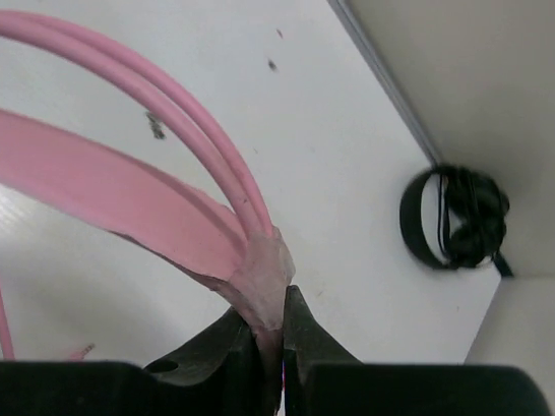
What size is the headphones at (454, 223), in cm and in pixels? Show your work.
Real size ≈ 15.5 cm
Edges: (454, 166), (454, 269)
Size in the image = 269 − 166 = 103 px
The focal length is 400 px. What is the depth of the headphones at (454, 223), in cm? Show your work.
Distance from the camera = focal length × real size / size in the image = 400 × 15.5 / 103 = 60.2 cm
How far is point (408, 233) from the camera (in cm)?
56.8
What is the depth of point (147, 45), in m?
0.39
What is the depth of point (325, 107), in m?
0.52
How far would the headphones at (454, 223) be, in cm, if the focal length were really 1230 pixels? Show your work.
Distance from the camera = focal length × real size / size in the image = 1230 × 15.5 / 103 = 185.1 cm
